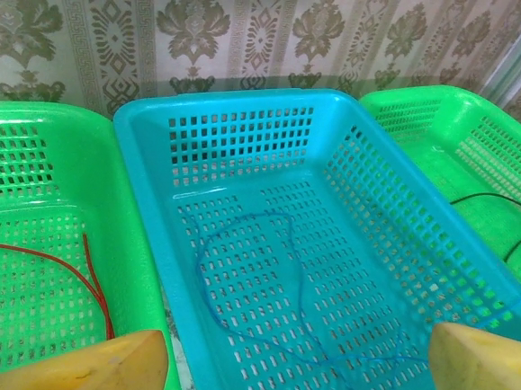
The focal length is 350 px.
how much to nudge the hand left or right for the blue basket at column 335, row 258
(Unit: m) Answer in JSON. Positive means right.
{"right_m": 0.046}
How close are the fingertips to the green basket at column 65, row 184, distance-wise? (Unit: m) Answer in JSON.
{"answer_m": 0.331}
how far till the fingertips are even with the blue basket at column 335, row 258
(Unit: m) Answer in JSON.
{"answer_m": 0.259}
